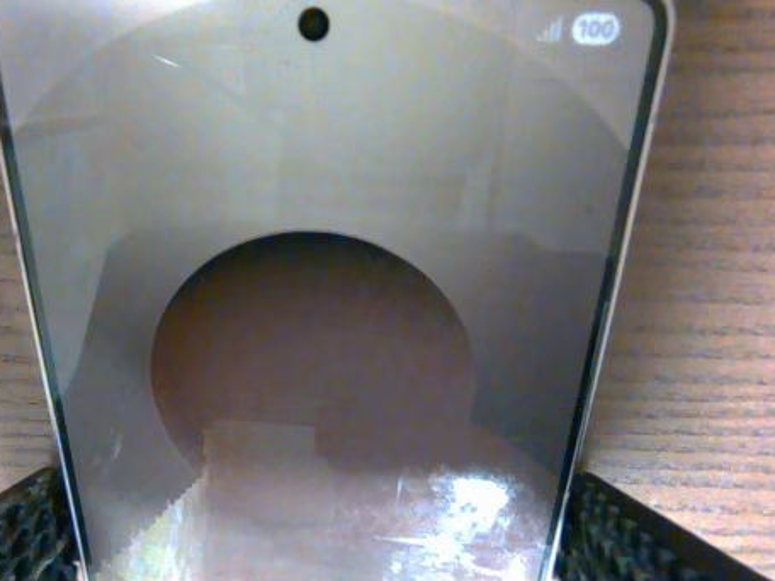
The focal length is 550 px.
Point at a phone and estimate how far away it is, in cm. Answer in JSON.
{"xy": [322, 179], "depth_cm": 6.8}
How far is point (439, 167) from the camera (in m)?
0.07
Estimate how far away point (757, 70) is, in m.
0.07
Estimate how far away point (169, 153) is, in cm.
6.7
